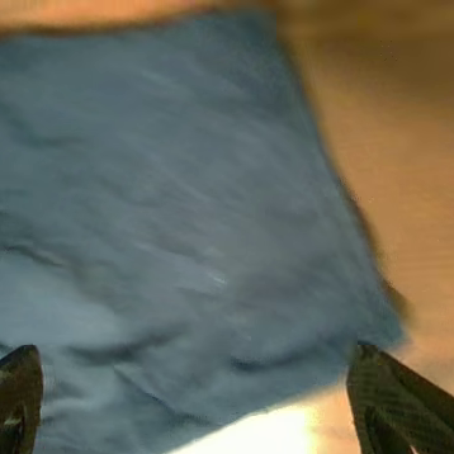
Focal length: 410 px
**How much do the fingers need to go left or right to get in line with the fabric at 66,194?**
Left: 8 centimeters.

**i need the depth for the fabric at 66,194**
26 centimeters.

